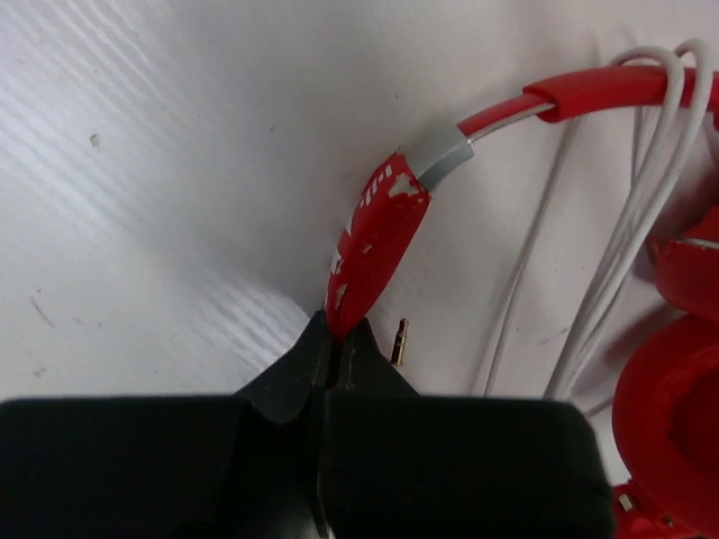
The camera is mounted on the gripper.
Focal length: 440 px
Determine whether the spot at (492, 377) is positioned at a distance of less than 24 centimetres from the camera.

Yes

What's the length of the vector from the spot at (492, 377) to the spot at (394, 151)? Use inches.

4.2 inches

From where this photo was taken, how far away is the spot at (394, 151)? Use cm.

12.5 centimetres

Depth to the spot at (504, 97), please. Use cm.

12.3 centimetres

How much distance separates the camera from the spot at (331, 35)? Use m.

0.106 metres

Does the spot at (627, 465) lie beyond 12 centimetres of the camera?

Yes

